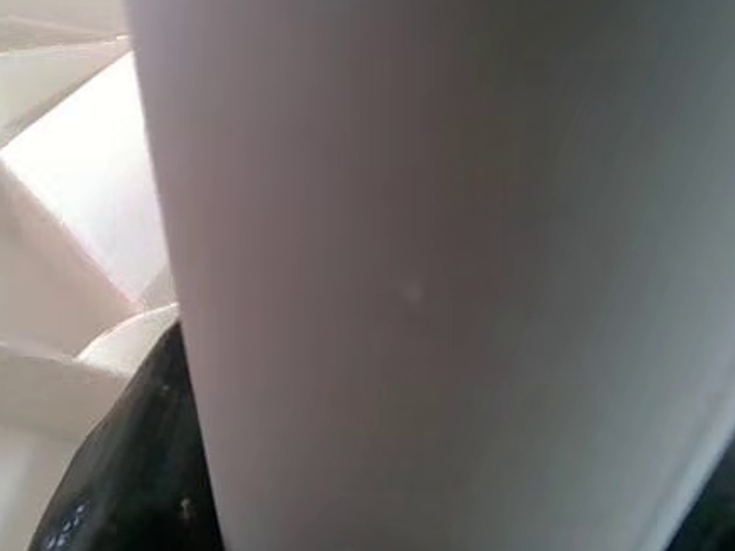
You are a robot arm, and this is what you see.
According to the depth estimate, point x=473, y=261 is two inches from the camera.
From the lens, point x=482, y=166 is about two inches away.
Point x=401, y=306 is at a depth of two inches.
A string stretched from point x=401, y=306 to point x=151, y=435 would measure one inch.
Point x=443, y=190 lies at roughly two inches from the camera.
